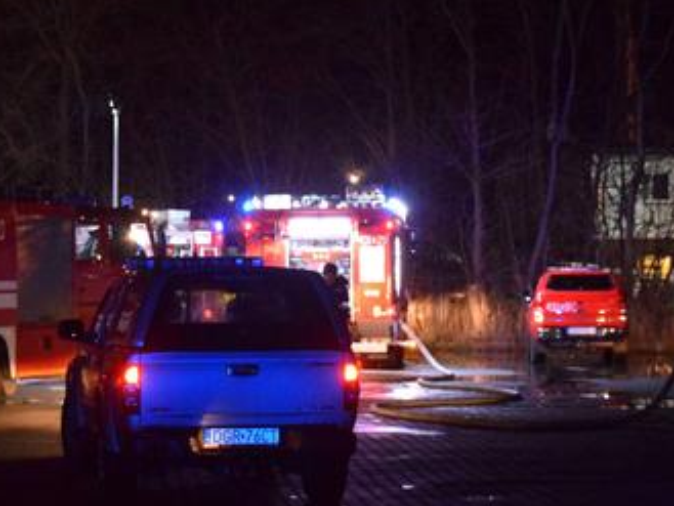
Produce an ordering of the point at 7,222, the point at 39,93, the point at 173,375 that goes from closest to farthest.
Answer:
the point at 173,375 < the point at 7,222 < the point at 39,93

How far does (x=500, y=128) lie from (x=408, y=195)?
10.1 feet

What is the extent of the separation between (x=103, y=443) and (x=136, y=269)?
1.66 metres

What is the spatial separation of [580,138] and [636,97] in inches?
156

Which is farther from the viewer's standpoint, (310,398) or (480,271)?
(480,271)

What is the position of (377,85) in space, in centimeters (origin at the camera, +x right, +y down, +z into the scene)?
(110, -453, 4681)

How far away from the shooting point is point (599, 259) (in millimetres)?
44078

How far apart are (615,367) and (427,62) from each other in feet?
59.3

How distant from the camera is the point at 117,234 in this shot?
83.1ft

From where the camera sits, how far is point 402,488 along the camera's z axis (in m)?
14.6

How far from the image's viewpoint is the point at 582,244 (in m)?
46.2

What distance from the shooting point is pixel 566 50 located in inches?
1898

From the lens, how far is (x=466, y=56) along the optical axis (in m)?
46.7

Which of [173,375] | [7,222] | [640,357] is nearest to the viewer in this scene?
[173,375]

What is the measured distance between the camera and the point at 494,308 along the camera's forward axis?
37504mm

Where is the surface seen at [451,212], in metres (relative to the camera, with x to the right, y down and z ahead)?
(3.26, -1.16, 49.33)

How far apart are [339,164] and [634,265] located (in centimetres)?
1142

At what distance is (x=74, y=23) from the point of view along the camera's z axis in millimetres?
49147

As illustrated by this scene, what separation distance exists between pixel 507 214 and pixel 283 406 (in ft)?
111

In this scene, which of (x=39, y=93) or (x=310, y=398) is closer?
(x=310, y=398)

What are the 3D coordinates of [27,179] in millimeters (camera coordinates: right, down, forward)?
(-9030, -2153, 50644)

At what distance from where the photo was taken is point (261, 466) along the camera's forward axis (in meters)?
12.9

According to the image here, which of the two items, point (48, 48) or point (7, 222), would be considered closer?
point (7, 222)
